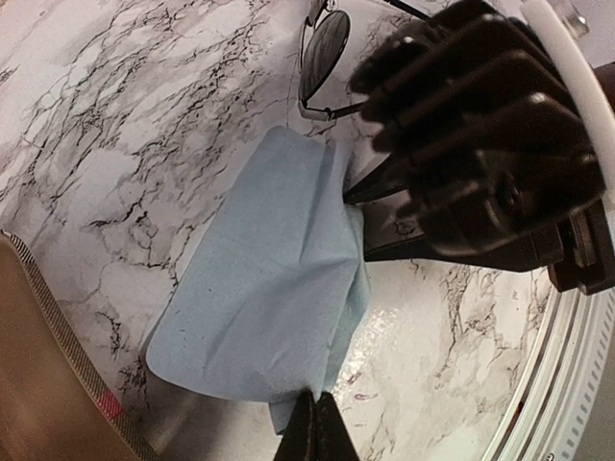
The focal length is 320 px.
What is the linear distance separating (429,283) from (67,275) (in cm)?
18.0

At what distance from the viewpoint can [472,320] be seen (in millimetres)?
169

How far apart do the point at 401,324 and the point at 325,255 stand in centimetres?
5.3

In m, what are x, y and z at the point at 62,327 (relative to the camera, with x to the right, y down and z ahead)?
(-0.094, 0.034, 0.094)

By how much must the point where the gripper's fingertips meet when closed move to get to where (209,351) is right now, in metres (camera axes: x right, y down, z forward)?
(-0.045, -0.005, 0.033)

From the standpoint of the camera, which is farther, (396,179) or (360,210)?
(360,210)

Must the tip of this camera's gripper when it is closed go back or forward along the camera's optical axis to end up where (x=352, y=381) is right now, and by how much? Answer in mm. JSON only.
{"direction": "forward", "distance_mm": 50}

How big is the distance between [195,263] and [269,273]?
33 millimetres

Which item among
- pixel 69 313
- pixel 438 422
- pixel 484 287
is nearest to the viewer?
pixel 69 313

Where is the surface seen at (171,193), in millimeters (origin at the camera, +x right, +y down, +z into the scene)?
(-66, -20, 141)

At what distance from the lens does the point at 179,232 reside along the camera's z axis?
138 mm

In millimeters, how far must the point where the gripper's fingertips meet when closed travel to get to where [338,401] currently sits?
53

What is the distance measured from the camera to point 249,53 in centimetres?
17.2

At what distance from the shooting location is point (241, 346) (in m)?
0.124

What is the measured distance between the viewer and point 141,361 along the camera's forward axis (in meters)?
0.120

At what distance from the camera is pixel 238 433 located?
123 millimetres

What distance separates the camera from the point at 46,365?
0.086 metres

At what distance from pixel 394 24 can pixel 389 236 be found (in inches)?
7.03

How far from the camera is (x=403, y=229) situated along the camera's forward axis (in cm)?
16.9

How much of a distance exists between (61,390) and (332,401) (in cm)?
9.8

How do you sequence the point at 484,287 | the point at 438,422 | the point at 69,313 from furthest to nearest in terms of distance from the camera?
1. the point at 484,287
2. the point at 438,422
3. the point at 69,313

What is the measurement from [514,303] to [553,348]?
0.212 ft

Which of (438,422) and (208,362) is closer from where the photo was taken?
(208,362)

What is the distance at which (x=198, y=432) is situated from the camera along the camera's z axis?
0.119 meters

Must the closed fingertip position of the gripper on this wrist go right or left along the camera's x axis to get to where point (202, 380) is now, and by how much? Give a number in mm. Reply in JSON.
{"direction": "left", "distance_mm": 48}

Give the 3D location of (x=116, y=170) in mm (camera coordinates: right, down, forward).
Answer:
(-95, -32, 136)
